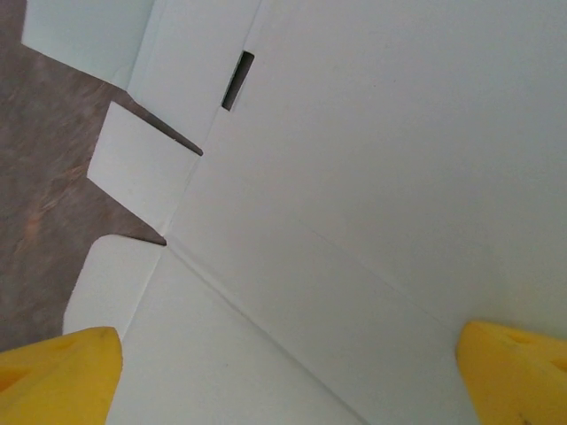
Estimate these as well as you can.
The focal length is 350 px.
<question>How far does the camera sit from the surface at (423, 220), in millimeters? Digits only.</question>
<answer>97</answer>
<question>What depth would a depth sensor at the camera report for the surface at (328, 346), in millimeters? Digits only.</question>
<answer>112</answer>
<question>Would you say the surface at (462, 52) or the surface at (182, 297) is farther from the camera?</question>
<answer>surface at (182, 297)</answer>
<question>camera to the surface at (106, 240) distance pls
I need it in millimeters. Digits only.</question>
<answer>153</answer>
